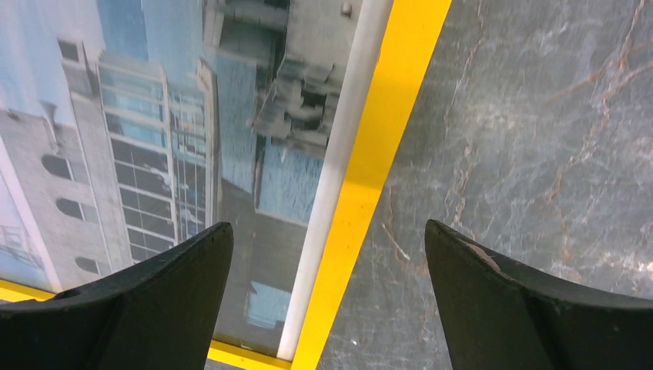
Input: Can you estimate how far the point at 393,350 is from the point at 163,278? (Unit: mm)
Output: 238 millimetres
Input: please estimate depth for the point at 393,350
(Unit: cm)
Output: 27.5 centimetres
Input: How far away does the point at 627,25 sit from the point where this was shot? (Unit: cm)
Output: 12.8 centimetres
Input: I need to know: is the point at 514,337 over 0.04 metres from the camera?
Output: Yes
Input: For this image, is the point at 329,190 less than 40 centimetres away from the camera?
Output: Yes
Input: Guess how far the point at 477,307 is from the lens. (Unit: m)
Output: 0.095 metres
